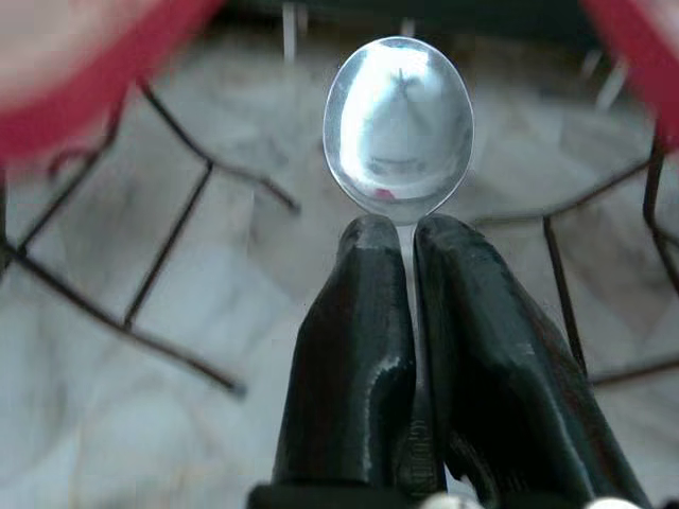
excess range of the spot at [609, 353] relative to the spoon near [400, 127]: 29.5 inches
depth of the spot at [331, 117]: 4.6 inches
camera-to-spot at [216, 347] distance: 33.2 inches
